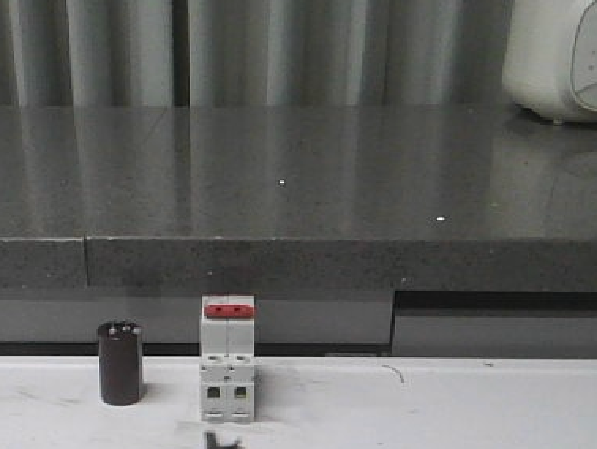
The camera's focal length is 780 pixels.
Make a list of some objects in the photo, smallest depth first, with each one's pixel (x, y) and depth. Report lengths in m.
white object: [228, 353]; 0.503 m
black cylinder: [120, 342]; 0.510 m

